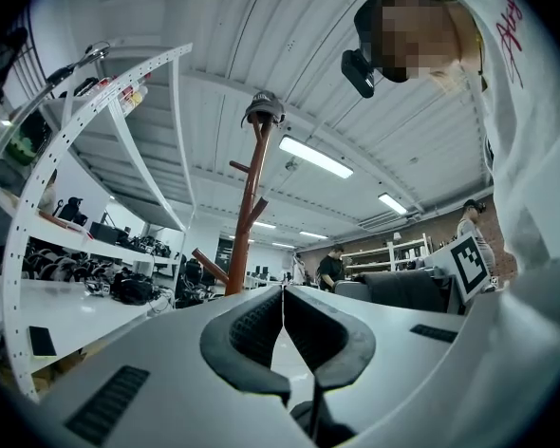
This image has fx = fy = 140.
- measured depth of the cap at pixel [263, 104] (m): 0.4
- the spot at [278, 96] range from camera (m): 1.3
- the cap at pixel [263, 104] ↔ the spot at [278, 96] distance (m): 1.5
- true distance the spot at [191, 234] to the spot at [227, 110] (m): 4.9
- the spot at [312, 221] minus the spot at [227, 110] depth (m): 3.0
